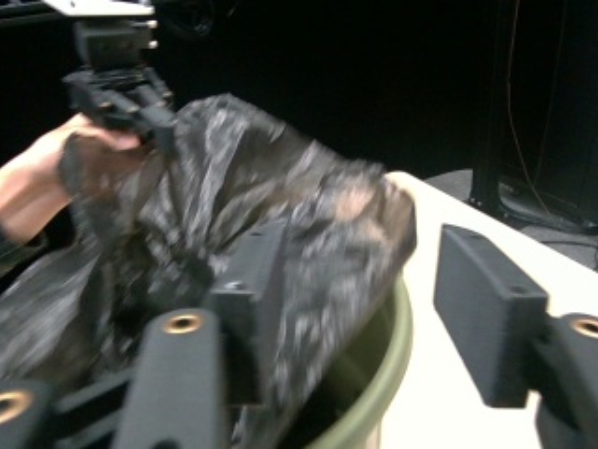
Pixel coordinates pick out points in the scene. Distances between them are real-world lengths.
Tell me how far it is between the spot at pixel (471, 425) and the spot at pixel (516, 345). about 33.4 centimetres
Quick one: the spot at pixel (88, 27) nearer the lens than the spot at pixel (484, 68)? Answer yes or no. yes
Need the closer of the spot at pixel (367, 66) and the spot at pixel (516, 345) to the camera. the spot at pixel (516, 345)
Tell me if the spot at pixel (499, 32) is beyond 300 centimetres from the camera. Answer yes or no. no
